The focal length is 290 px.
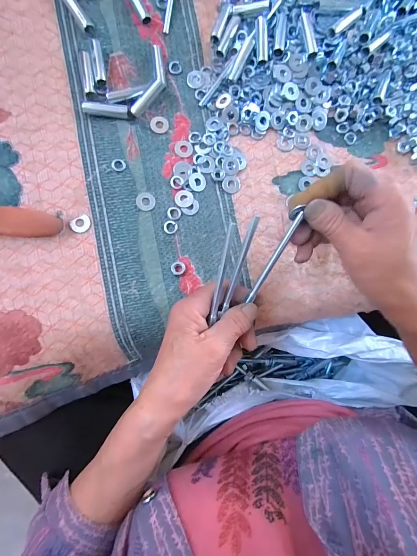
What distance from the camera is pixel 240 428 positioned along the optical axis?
0.331 m

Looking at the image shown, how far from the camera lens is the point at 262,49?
11.65 inches

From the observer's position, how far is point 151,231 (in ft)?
0.964

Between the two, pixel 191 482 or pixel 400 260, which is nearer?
pixel 400 260

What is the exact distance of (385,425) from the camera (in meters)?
0.260

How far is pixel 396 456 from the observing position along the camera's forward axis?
22.4 cm

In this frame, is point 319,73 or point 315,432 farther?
point 319,73

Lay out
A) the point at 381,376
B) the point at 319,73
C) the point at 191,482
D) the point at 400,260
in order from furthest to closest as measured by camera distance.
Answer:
the point at 381,376, the point at 319,73, the point at 191,482, the point at 400,260

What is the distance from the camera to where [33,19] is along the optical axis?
286 millimetres

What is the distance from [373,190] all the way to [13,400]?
0.368 meters

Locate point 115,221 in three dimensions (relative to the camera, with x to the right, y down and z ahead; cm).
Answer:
(-9.2, -5.5, 28.9)

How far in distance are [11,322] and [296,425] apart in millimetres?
303

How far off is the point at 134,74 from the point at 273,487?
405mm

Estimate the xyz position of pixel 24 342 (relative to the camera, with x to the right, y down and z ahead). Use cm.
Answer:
(-17.0, 6.0, 27.2)

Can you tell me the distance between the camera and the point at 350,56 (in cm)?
30.8

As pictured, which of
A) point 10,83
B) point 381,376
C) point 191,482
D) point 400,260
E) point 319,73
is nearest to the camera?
point 400,260

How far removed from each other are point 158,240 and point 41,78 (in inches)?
7.59

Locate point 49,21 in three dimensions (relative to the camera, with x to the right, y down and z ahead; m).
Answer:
(-0.157, -0.254, 0.290)

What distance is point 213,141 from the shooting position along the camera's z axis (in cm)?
30.5

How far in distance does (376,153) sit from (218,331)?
27.6 centimetres

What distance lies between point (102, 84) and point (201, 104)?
100 mm

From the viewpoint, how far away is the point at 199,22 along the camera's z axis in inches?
12.35

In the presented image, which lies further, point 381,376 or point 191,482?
point 381,376
